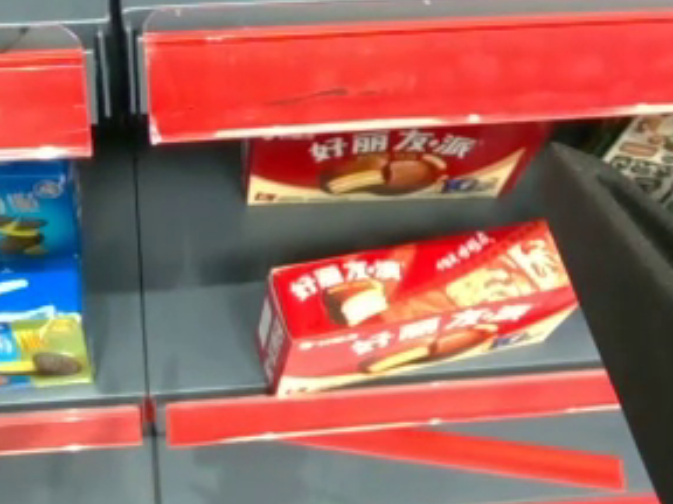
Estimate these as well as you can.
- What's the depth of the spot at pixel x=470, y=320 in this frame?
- 585 mm
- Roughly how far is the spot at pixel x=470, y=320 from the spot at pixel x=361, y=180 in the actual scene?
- 165 mm
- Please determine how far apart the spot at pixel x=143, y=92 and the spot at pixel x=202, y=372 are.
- 372 mm
